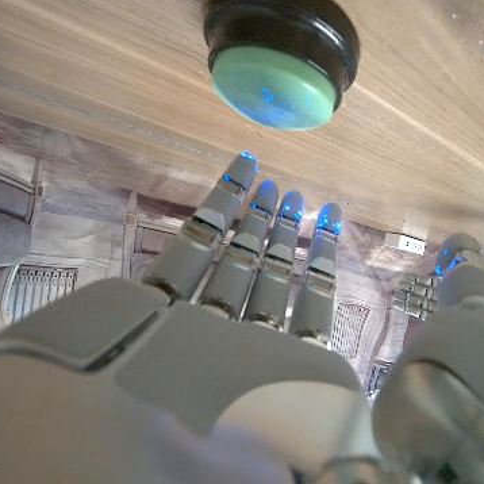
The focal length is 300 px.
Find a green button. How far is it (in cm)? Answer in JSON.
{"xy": [267, 84], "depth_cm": 14.6}
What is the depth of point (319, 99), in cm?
14.7
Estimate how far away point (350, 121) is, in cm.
24.7
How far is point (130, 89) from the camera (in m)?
0.298
